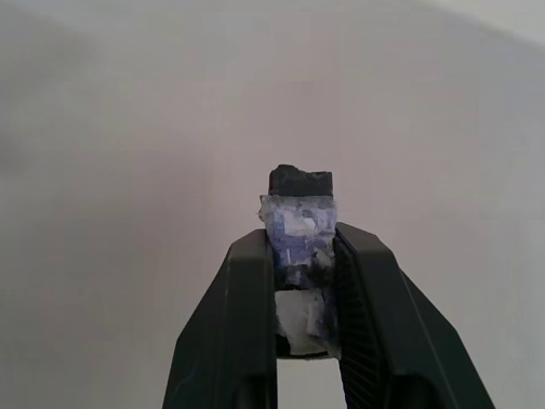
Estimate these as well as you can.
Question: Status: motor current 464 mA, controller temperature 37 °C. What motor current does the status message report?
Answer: 464 mA

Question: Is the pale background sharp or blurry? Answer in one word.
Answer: Blurry

Question: Give the 3D distance separating the small dark-tipped marker at (300, 226) and the spot at (290, 203). I need it in cm. Return JSON.
Answer: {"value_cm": 0.6}

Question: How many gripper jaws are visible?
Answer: Two jaws

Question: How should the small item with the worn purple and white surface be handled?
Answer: Hold it gently but steadily so its worn surface isn't damaged further.

Question: What distance is the small dark-tipped marker at (300, 226) from the camera at? I need it in cm. Return JSON.
Answer: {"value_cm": 8.7}

